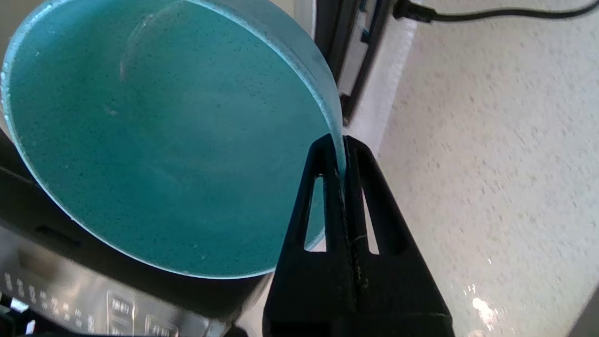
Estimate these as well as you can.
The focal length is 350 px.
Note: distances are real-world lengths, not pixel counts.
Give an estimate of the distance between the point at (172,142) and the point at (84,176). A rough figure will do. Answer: Going straight from the point at (172,142) to the point at (84,176) covers 40 millimetres.
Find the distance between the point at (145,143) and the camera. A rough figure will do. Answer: The point at (145,143) appears at a camera distance of 165 millimetres.
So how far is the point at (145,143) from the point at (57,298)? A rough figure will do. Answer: As the crow flies, the point at (145,143) to the point at (57,298) is 161 millimetres.
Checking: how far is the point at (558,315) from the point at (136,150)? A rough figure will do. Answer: Between the point at (558,315) and the point at (136,150), the distance is 456 millimetres.
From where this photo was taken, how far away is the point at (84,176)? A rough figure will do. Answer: The range from the camera to the point at (84,176) is 147 millimetres.
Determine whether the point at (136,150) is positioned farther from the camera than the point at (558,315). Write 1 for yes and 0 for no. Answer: 0
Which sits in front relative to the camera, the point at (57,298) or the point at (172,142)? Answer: Comparing the point at (57,298) with the point at (172,142), the nearer to the camera is the point at (172,142).
